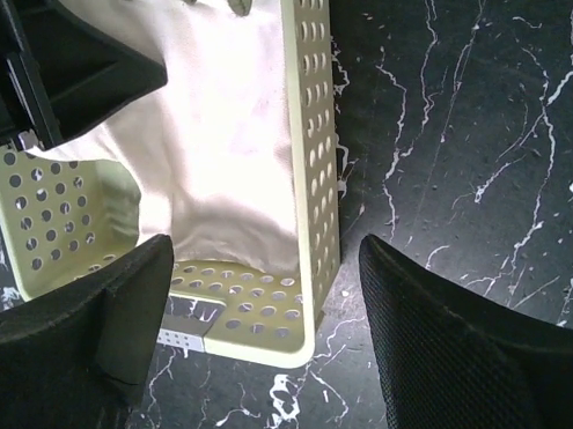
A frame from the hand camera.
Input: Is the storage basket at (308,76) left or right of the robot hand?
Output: right
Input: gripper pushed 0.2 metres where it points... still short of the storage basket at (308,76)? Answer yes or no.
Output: no
